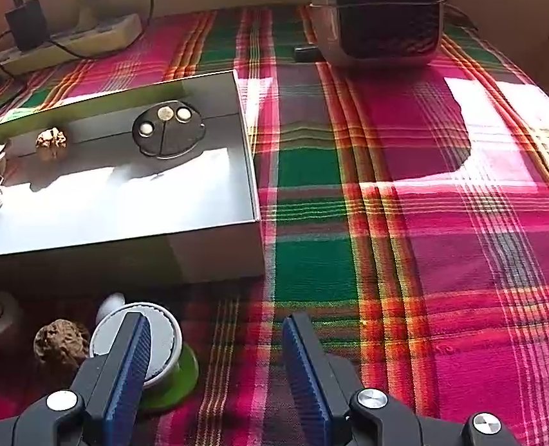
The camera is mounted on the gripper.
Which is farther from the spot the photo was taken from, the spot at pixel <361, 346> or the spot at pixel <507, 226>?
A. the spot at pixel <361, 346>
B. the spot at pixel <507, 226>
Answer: B. the spot at pixel <507, 226>
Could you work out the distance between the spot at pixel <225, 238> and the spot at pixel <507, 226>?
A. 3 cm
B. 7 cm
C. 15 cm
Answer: C. 15 cm
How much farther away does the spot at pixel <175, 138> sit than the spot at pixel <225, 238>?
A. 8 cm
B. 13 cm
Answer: A. 8 cm
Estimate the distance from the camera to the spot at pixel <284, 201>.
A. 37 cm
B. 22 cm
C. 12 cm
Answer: B. 22 cm
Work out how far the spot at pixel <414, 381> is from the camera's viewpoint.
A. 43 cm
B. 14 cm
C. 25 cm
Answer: B. 14 cm
